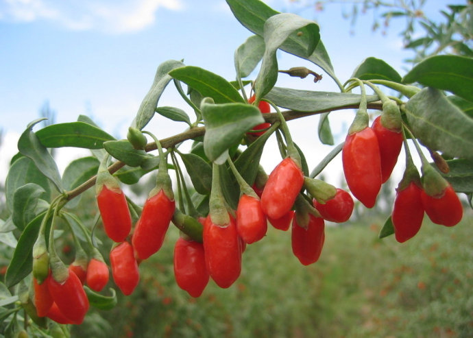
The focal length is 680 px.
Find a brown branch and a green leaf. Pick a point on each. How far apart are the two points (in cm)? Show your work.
Brown branch: at (199, 132), depth ≈ 19.6 cm
Green leaf: at (314, 99), depth ≈ 19.1 cm
Offset across the image ≈ 3.4 cm
Depth offset = 19.6 - 19.1 = 0.5 cm
Total distance = sqrt(offset across the image^2 + depth offset^2) = sqrt(3.4^2 + 0.5^2) = 3.4 cm
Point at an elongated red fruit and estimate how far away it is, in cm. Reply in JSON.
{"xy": [362, 166], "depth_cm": 17.1}
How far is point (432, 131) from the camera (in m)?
0.166
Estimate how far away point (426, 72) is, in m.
0.166
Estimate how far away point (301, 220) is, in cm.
18.5
